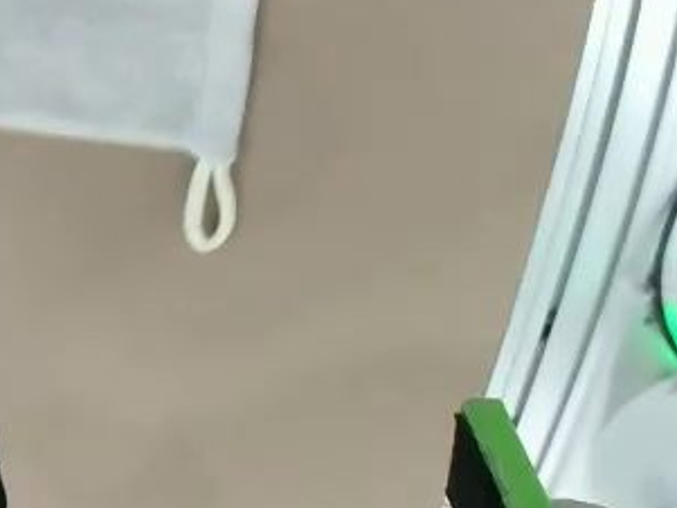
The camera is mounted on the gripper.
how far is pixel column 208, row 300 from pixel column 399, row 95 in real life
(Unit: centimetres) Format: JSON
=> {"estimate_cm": 11.4}
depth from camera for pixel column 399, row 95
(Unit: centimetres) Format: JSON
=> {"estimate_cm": 29.9}
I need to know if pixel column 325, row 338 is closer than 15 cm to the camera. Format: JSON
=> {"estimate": false}
